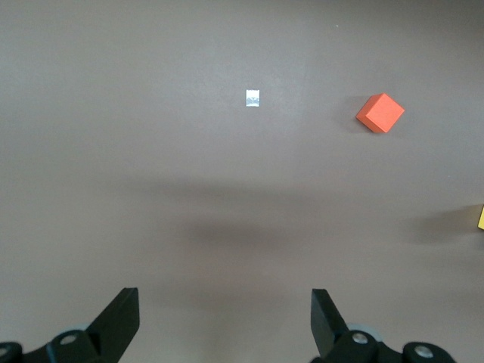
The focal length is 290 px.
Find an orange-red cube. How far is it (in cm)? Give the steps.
Position in the image: (380, 113)
Opposite edges: (367, 102), (393, 124)
Span in pixels = sqrt((393 - 367)^2 + (124 - 102)^2) = 34 px
Physical span ≈ 5.9 cm
Depth = focal length * physical span / span in pixels = 290 * 5.9 / 34 = 50.3 cm
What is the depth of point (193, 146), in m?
0.557
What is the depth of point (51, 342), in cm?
10.0
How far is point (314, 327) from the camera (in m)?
0.140
